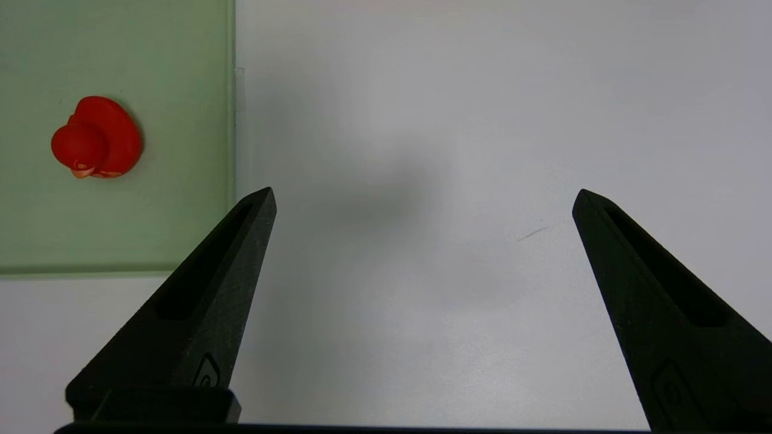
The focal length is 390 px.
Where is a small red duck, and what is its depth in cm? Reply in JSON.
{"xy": [98, 142], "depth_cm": 23.4}
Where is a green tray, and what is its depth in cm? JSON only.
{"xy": [137, 52], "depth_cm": 26.8}
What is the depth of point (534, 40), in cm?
27.4
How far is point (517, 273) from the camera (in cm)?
26.4
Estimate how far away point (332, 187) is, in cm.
26.6
